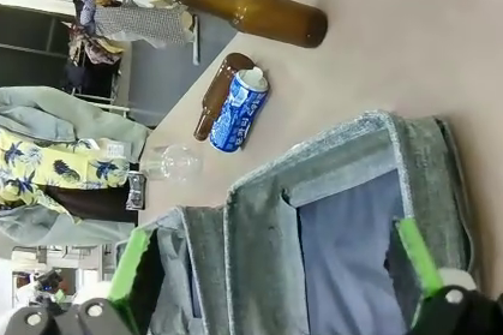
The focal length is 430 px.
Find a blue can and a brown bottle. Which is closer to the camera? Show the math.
Blue can: pixel (247, 91), depth ≈ 61.7 cm
Brown bottle: pixel (258, 13), depth ≈ 49.1 cm
Compare the depths: 49.1 < 61.7
Answer: brown bottle
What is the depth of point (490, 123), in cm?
31.5
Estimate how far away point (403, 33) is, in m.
0.415
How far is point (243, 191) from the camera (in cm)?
51.3
